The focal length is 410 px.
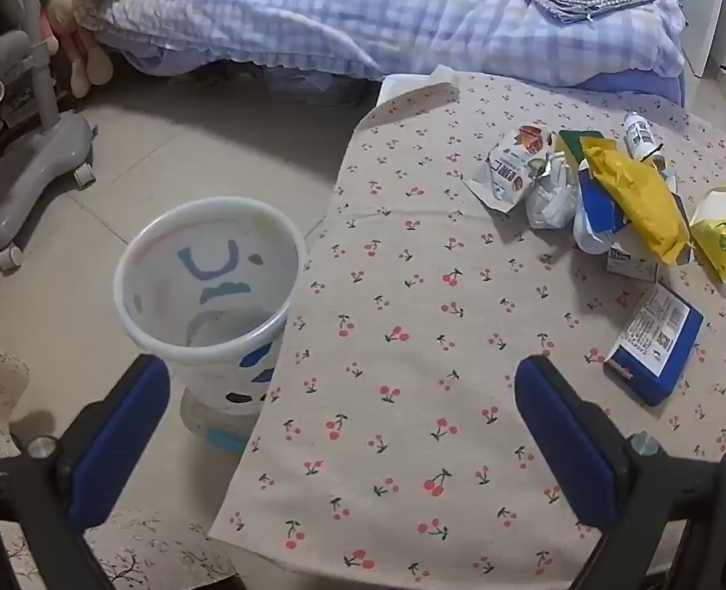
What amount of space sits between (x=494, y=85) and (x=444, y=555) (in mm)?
554

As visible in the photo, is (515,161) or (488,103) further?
(488,103)

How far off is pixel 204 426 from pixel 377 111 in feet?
1.418

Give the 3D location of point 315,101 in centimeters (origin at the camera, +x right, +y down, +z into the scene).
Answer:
(-13.2, -54.2, 106.2)

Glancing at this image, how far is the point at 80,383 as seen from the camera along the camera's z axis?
598 millimetres

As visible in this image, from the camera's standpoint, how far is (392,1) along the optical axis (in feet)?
1.894

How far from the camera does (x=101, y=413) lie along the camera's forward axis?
7.7 centimetres

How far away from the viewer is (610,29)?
398mm

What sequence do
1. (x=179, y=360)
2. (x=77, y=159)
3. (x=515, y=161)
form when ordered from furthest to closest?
(x=77, y=159), (x=515, y=161), (x=179, y=360)

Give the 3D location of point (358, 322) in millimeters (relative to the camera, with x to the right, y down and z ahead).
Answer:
(-3, 21, 308)

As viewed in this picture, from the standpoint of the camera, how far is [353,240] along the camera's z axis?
357mm

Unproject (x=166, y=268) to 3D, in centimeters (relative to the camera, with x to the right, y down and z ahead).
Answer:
(-21.5, -2.5, 41.5)

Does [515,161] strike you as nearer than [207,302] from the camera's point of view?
Yes

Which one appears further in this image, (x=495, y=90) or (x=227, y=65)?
(x=227, y=65)

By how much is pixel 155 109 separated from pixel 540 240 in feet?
4.244

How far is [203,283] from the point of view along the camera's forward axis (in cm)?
47.7

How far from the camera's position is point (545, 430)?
3.67 inches

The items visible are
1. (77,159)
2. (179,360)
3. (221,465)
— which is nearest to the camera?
(179,360)

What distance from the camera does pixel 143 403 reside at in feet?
0.296

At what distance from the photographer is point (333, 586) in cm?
43.9

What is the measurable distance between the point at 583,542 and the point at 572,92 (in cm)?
56.2

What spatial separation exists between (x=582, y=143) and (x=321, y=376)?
0.260m

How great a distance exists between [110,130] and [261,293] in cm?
105.3
